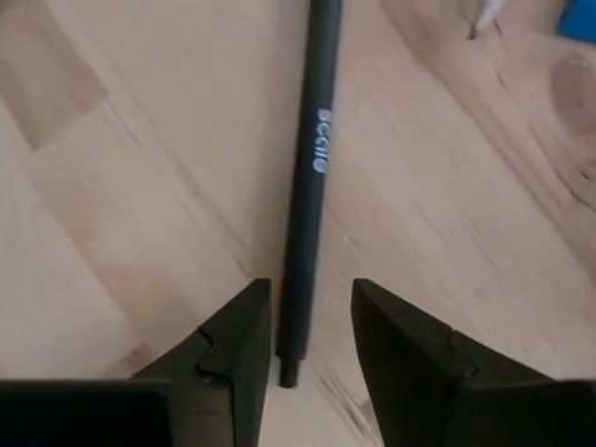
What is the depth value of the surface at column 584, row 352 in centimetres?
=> approximately 12.8 centimeters
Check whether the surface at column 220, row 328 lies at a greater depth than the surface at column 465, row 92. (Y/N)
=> N
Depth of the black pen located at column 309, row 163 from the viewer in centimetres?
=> approximately 12.1 centimeters
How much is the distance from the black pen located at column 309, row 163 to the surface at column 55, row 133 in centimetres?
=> approximately 8.2 centimeters
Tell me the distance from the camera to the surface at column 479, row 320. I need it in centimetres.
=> approximately 12.7 centimeters
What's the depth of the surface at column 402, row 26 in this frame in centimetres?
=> approximately 12.2 centimeters
